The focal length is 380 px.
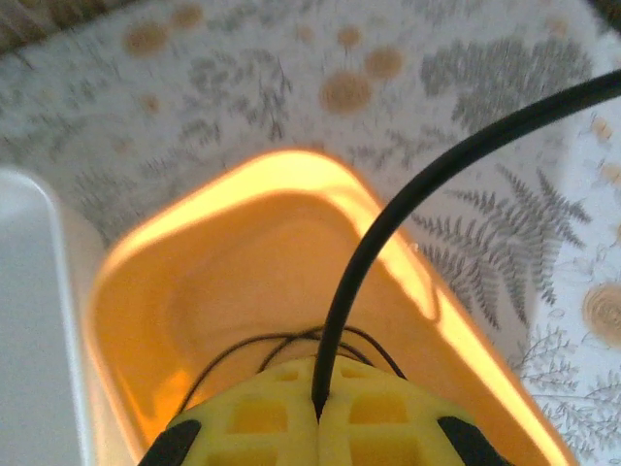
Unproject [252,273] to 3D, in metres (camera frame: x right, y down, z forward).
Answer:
(-0.040, 0.027, 0.252)

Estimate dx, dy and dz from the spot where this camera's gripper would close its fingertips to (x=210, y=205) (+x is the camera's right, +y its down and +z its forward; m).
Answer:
(-0.059, -0.051, 0.118)

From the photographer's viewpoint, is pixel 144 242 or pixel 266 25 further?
pixel 266 25

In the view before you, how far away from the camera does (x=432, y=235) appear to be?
0.257 m

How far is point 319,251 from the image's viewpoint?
25.3 cm

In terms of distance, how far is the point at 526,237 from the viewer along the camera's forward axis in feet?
0.828

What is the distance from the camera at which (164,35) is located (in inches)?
12.64

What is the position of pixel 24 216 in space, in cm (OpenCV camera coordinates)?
(-20.3, -1.1, 26.3)

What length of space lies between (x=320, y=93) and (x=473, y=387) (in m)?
0.228

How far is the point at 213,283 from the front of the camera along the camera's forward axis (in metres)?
0.252

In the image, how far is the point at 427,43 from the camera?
0.992 feet

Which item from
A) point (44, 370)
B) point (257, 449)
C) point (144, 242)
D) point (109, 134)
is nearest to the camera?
point (257, 449)

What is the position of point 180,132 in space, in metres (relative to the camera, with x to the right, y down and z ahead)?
(-0.103, -0.078, 0.292)

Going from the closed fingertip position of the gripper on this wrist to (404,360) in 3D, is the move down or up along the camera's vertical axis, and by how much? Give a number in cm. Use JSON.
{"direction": "down", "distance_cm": 4.2}

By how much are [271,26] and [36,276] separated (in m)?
0.264

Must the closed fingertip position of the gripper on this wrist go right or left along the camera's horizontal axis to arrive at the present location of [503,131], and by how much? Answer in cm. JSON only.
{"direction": "right", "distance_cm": 2.8}

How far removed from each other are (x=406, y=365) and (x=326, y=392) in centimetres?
17.4

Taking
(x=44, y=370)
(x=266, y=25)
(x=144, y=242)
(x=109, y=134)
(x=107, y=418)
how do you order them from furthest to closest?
(x=266, y=25), (x=109, y=134), (x=44, y=370), (x=144, y=242), (x=107, y=418)

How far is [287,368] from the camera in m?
0.083

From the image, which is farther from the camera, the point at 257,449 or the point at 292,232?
the point at 292,232

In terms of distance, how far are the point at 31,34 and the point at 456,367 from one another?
435 mm

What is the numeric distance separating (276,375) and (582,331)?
23.6 cm

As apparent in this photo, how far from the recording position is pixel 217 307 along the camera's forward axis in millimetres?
247

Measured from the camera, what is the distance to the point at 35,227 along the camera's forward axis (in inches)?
10.58

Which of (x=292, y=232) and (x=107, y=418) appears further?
(x=292, y=232)

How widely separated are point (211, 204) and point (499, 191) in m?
0.194

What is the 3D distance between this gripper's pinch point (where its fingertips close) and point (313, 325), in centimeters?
14.9
